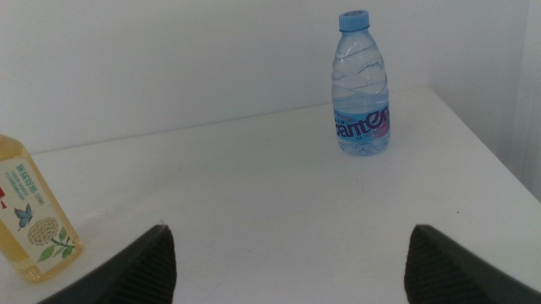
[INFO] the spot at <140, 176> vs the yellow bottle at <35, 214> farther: the spot at <140, 176>
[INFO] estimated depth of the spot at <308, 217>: 39 centimetres
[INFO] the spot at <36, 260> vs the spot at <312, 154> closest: the spot at <36, 260>
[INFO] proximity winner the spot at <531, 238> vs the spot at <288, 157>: the spot at <531, 238>
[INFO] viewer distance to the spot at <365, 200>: 39 centimetres
